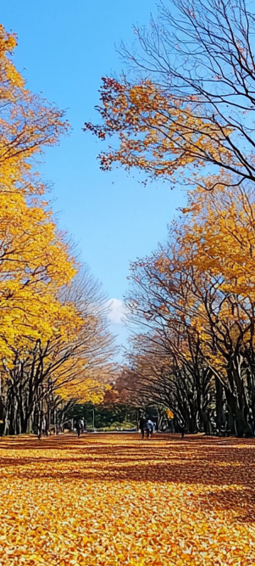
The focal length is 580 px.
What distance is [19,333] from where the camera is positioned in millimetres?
18744

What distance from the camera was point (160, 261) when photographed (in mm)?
24878

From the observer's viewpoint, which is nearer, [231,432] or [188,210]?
[188,210]

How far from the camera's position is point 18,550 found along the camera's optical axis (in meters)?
5.23

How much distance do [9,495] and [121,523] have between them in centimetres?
243

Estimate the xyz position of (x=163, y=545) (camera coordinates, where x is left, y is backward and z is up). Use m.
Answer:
(-0.33, -5.44, -2.38)

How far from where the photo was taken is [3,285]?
20.3m

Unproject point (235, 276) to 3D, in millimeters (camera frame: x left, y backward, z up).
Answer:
(-3432, -18613, 252)

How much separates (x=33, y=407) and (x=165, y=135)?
2409 centimetres

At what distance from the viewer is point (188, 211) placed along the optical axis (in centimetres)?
1685

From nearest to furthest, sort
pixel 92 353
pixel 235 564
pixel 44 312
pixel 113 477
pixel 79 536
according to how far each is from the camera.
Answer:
pixel 235 564 → pixel 79 536 → pixel 113 477 → pixel 44 312 → pixel 92 353

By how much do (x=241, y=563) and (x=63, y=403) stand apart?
49456 millimetres

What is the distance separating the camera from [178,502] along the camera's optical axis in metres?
7.58

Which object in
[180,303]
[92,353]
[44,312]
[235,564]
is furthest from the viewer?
[92,353]

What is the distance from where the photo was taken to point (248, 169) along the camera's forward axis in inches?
494

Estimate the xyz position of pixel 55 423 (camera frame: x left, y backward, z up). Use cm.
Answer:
(651, -5319, -1252)

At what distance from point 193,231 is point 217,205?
3.99 ft

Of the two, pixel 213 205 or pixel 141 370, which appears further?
pixel 141 370

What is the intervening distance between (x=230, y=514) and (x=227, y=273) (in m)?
12.2

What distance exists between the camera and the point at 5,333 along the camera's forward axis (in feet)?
59.6

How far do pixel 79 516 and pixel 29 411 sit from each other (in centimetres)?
2573

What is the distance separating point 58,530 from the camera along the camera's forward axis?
5962 mm

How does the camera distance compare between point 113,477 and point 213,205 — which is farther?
point 213,205
